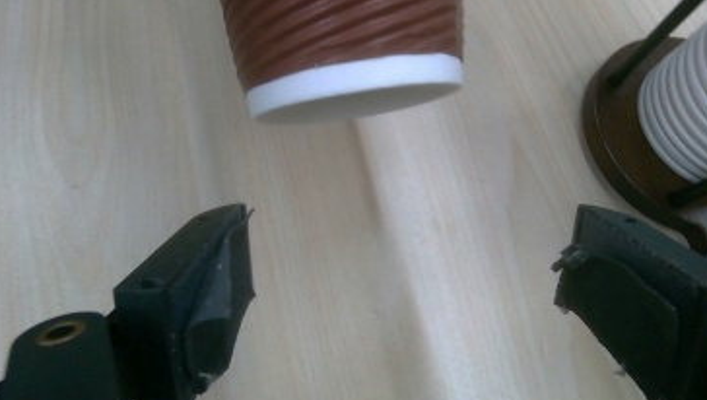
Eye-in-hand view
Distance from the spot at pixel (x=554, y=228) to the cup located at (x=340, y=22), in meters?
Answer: Just about 0.146 meters.
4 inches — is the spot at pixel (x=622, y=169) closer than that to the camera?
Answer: no
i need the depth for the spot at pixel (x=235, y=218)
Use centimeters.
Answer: Its depth is about 9.3 centimeters.
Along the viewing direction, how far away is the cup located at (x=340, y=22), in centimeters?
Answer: I'd estimate 9.1 centimeters.
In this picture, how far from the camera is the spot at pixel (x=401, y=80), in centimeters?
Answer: I'd say 9.5 centimeters.
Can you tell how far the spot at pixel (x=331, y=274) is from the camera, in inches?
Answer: Roughly 7.0 inches from the viewpoint.
